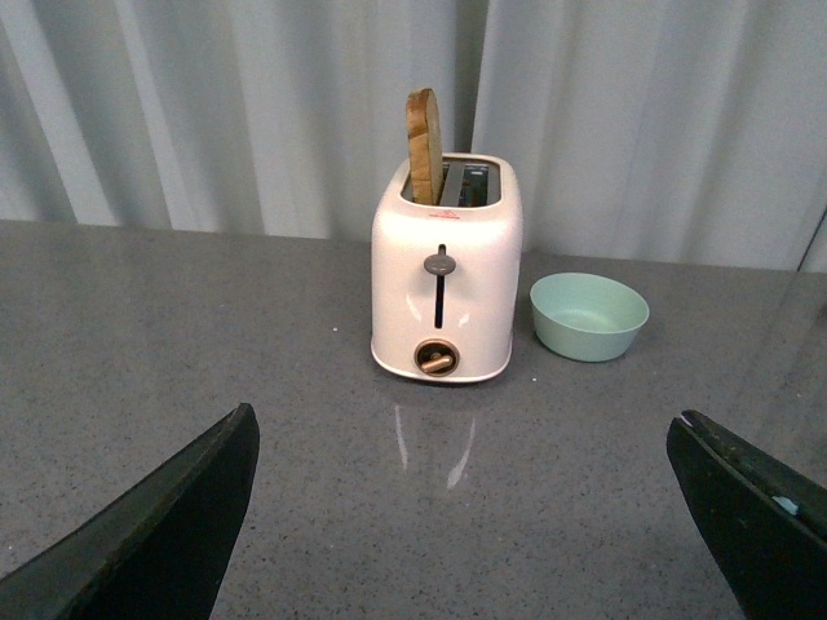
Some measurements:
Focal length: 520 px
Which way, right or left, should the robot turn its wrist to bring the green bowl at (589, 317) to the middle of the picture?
right

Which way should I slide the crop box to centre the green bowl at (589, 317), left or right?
right

